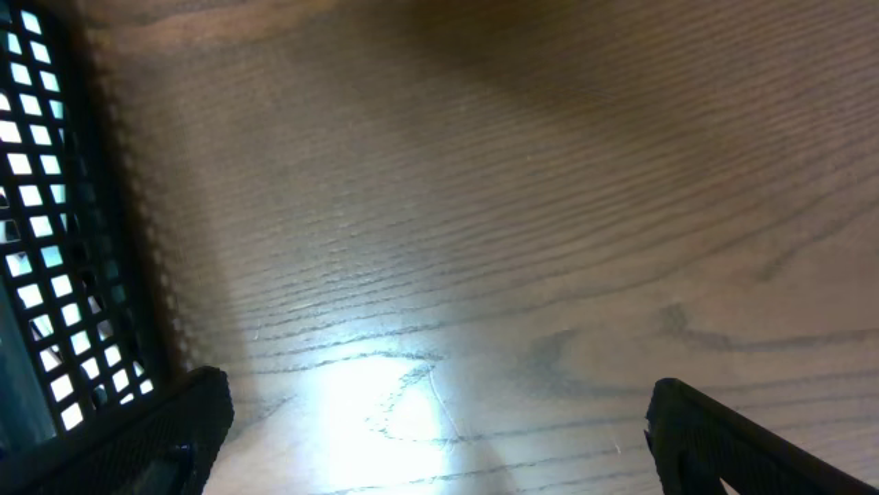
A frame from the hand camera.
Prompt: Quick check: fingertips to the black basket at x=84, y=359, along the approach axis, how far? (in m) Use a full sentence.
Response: The forward distance from the fingertips along the approach axis to the black basket at x=84, y=359 is 0.071 m.

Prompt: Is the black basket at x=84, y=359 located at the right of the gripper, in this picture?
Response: No

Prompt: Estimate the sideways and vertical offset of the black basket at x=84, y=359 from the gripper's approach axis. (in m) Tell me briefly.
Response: You'd move 0.143 m left and 0.046 m down.

